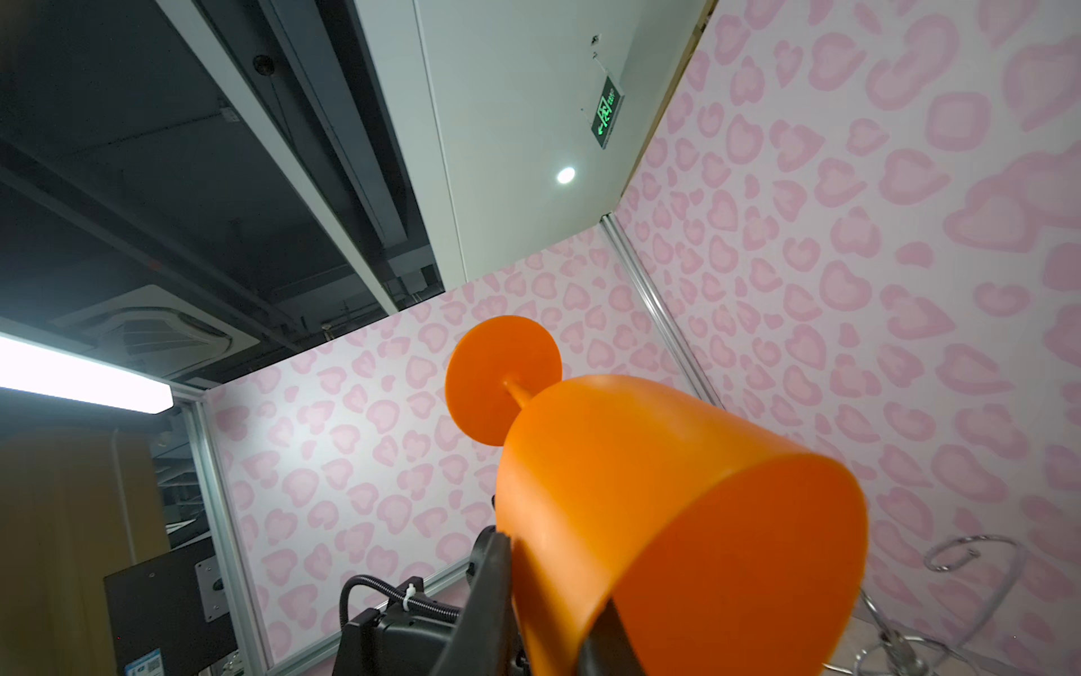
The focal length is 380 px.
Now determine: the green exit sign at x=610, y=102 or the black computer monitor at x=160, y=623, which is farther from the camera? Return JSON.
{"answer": "green exit sign"}
